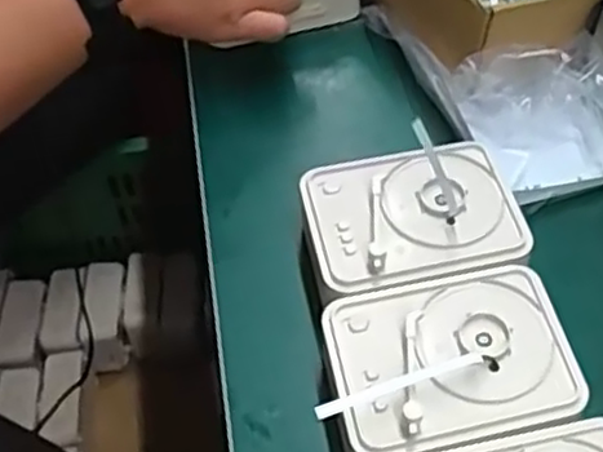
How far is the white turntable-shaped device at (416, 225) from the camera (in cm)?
51.2
